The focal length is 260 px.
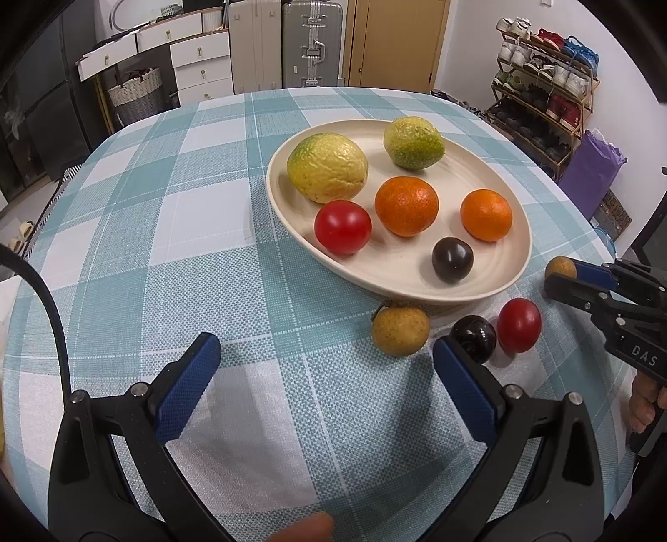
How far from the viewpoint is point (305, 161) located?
0.14 metres

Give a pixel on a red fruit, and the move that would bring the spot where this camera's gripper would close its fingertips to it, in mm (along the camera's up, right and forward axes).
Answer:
(519, 325), offset (2, 98, -30)

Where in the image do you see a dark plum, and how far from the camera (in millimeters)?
(452,259), 124 millimeters

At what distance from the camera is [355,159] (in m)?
0.14

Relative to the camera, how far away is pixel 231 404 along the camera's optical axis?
95 mm

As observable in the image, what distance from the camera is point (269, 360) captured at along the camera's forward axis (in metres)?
0.11

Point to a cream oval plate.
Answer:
(458, 169)

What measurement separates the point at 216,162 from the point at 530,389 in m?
0.30

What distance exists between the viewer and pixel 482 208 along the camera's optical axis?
5.70 inches

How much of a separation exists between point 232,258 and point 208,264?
16 mm

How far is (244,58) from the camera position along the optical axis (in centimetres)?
126.9

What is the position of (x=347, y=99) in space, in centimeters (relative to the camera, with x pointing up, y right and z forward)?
(25.1, 3.1, 34.0)

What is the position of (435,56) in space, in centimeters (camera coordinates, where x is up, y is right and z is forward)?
(243.8, 128.7, 211.6)

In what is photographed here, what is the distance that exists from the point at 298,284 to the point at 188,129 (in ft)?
0.89

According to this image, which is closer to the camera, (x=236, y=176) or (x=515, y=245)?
(x=515, y=245)

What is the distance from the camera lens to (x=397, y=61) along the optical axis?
84.55 inches

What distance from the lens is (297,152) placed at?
14.8cm

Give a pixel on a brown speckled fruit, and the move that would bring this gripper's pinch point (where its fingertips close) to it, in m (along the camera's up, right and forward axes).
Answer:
(400, 332), offset (0.006, 0.030, -0.032)

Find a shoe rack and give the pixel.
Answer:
(542, 92)

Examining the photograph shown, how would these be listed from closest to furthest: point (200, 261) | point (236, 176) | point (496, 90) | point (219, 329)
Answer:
point (219, 329)
point (200, 261)
point (236, 176)
point (496, 90)

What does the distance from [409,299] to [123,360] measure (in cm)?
15.2

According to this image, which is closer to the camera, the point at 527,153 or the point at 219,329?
the point at 219,329
